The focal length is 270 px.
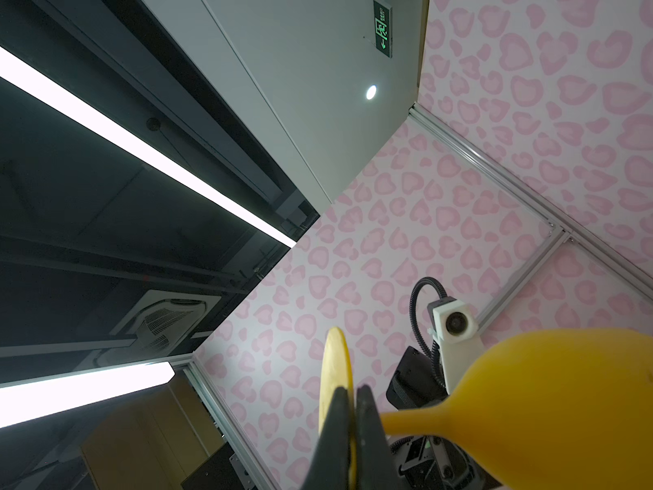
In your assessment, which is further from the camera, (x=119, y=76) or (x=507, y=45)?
(x=119, y=76)

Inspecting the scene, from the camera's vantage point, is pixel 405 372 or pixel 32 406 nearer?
pixel 405 372

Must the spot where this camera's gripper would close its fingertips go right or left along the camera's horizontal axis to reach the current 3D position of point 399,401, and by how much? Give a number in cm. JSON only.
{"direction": "right", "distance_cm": 8.8}

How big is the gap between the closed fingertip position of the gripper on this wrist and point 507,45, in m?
0.70

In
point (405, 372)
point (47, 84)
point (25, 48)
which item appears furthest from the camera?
point (25, 48)

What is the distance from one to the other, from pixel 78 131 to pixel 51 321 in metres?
1.42

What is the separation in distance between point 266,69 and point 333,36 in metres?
0.52

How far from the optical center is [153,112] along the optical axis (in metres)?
2.12

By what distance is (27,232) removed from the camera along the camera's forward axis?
182.7 centimetres

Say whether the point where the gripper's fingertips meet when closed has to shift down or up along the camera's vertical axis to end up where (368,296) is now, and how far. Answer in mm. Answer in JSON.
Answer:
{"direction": "down", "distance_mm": 93}

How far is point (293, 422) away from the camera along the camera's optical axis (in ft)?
2.57

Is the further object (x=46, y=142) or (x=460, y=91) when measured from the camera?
(x=46, y=142)

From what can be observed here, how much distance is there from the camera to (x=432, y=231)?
0.80 metres

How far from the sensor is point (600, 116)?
0.46m

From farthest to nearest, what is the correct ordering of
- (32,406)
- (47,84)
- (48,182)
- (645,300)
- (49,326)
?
(49,326) → (48,182) → (47,84) → (645,300) → (32,406)

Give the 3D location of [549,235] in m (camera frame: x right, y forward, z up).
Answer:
(0.611, 0.698, 0.024)

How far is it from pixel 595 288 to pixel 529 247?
0.18 metres

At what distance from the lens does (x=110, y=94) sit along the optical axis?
6.209 feet

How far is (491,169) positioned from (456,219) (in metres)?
0.17

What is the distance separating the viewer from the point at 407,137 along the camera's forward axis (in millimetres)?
880

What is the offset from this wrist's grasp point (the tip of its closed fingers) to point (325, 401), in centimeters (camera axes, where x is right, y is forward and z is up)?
(-0.7, 2.4, -1.2)

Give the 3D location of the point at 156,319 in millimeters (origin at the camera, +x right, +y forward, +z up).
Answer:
(-1529, 2626, -636)

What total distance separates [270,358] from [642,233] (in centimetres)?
97.5

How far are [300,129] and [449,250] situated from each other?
175.8cm

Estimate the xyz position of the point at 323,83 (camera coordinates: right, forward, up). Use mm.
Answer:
(-13, 2027, 1110)

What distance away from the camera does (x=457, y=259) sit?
76.5 centimetres

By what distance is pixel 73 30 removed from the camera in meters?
1.45
